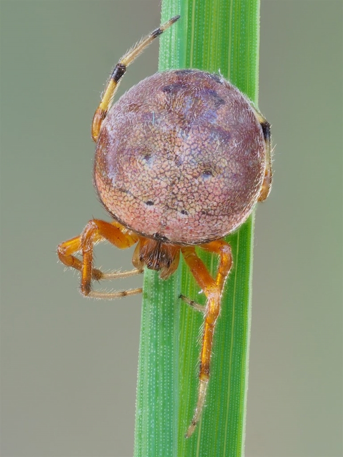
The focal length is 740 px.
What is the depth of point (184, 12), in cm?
2.5
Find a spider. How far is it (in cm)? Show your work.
Position in the image: (175, 181)
Endpoints: (178, 15), (186, 435)
Span in the image = sqrt((186 - 178)^2 + (435 - 15)^2) = 420 px
Real span ≈ 1.4 cm
Distance from the camera = focal length * real span / span in the image = 740 * 1.4 / 420 = 2.5 cm
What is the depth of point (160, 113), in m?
0.02
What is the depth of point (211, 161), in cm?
2.4
